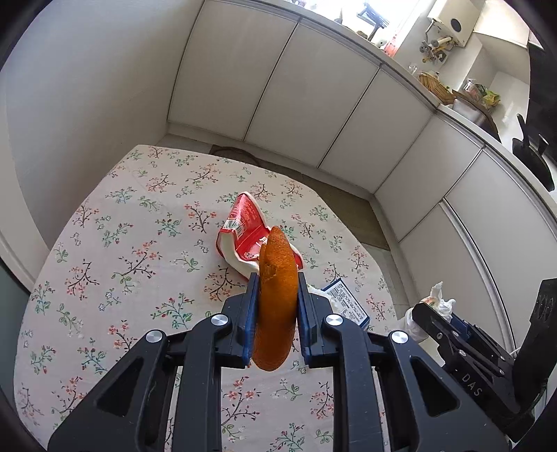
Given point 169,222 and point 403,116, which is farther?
point 403,116

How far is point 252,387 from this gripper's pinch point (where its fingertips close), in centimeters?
16.8

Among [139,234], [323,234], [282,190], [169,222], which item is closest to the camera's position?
[139,234]

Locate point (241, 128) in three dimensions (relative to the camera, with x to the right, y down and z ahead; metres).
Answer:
(-0.175, -0.460, 0.903)

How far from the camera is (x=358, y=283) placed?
0.38m

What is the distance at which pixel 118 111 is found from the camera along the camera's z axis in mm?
413

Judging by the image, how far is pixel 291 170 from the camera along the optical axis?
108.9cm

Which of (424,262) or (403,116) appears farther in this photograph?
(403,116)

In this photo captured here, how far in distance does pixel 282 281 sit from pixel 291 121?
3.076 feet

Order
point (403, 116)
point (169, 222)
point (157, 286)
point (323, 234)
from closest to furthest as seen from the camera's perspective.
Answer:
point (157, 286)
point (169, 222)
point (323, 234)
point (403, 116)

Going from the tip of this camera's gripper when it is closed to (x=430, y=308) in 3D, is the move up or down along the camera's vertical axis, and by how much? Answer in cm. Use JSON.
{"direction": "down", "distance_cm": 3.2}

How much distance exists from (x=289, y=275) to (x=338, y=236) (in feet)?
1.24

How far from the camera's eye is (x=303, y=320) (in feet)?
0.26

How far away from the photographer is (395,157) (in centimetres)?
101.1

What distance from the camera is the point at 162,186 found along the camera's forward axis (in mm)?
331

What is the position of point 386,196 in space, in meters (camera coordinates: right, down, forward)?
(0.602, -0.177, 1.087)

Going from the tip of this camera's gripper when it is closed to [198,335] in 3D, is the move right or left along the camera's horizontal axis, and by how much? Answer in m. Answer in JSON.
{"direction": "left", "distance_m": 0.029}

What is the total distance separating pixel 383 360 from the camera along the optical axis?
2.39 inches

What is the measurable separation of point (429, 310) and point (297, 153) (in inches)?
38.55

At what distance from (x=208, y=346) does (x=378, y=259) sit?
1.00 meters

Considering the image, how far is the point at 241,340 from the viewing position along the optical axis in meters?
0.07

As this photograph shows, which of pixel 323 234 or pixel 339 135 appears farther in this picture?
pixel 339 135

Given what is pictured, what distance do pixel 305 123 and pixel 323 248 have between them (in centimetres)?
70.9

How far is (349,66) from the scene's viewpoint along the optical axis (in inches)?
26.83

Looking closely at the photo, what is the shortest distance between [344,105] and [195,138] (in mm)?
725

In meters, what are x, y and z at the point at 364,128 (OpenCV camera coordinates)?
(0.414, -0.481, 0.901)

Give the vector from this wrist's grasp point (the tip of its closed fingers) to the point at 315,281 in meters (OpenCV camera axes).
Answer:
(0.061, 0.054, 0.216)
